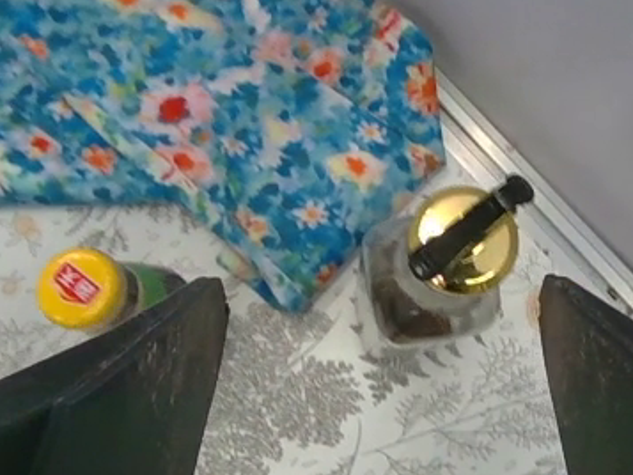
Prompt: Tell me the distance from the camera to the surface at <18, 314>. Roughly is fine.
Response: The surface at <18, 314> appears at a camera distance of 0.48 meters.

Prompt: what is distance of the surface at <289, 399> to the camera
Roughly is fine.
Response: The camera is separated from the surface at <289, 399> by 0.46 meters.

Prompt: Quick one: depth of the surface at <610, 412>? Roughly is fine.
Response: The range from the camera to the surface at <610, 412> is 0.10 meters.

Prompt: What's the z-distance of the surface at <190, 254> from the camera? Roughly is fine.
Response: Judging by eye, the surface at <190, 254> is 0.48 meters from the camera.

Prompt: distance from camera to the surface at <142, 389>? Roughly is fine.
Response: From where the picture was taken, the surface at <142, 389> is about 0.10 meters away.

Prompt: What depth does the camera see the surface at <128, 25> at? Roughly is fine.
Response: The surface at <128, 25> is at a depth of 0.48 meters.

